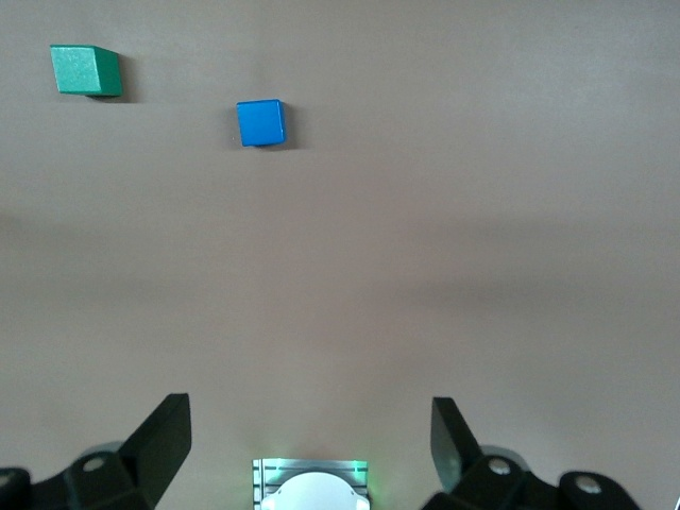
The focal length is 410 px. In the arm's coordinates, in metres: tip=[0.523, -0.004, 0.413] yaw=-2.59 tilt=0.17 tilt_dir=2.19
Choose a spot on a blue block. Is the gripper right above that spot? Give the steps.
Blue block: at (260, 117)
Spot straight below the gripper: (327, 215)
Error right in the picture ≈ -0.073 m
Error up in the picture ≈ 0.124 m
Picture right, in the arm's axes = (cos(yaw), sin(yaw)) = (cos(-2.59), sin(-2.59)) = (-0.852, -0.524)
Picture up, in the arm's axes = (-sin(yaw), cos(yaw)) = (0.524, -0.852)
Move = error right * picture right + error up * picture up = -0.073 * (-0.852, -0.524) + 0.124 * (0.524, -0.852) = (0.127, -0.067) m
Goal = tip + move = (0.523, -0.004) + (0.127, -0.067) = (0.650, -0.071) m
Distance to move = sqrt(0.127^2 + (-0.067)^2) = 0.144 m
Lined up (within 0.02 m)? 0.144 >= 0.02, so no
